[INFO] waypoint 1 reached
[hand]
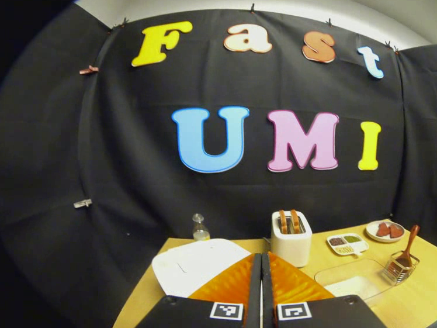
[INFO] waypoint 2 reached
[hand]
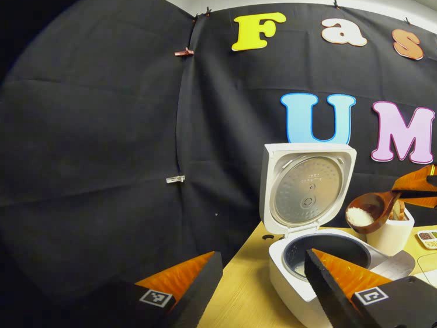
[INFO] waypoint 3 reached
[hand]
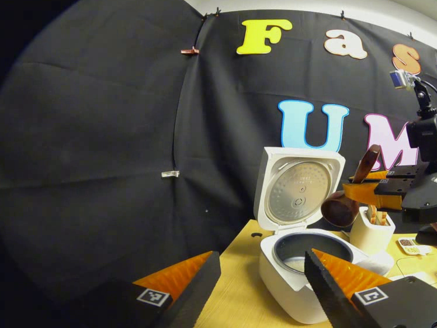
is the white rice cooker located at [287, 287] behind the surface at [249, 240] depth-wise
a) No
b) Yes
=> a) No
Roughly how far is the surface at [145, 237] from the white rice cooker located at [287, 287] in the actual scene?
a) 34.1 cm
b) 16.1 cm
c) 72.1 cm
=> c) 72.1 cm
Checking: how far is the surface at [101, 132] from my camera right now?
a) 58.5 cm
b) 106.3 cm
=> a) 58.5 cm
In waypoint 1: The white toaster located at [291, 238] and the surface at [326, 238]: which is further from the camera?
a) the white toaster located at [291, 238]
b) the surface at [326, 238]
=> b) the surface at [326, 238]
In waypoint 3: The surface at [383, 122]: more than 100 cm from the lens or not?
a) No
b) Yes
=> a) No
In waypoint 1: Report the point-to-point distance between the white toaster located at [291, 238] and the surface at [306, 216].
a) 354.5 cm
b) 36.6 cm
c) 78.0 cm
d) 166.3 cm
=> b) 36.6 cm
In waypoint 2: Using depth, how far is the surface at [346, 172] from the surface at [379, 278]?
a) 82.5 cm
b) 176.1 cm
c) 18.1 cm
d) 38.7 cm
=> d) 38.7 cm
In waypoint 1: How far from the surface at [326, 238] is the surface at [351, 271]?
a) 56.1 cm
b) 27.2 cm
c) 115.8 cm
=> b) 27.2 cm
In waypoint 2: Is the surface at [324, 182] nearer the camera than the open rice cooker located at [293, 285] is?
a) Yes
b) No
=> b) No
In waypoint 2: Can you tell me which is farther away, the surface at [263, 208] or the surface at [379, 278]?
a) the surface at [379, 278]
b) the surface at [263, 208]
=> b) the surface at [263, 208]
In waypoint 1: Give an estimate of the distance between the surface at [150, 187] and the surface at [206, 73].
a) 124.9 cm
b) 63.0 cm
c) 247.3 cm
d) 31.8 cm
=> b) 63.0 cm
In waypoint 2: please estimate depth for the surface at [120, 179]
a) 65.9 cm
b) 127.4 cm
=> a) 65.9 cm
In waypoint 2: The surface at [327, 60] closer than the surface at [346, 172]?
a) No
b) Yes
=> a) No
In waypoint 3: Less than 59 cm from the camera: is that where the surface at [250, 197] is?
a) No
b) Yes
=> a) No
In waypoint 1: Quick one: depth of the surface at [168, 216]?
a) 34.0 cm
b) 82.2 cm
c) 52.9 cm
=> b) 82.2 cm
